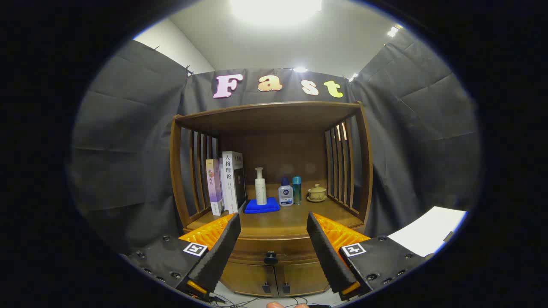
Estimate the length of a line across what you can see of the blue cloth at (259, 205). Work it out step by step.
Actual span: about 12.9 cm
Edge pixels: (245, 207), (278, 204)
Apparent span = sqrt((278 - 245)^2 + (207 - 204)^2) = 33 px
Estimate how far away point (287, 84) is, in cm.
121.2
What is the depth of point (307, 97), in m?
1.203
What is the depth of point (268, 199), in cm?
60.4
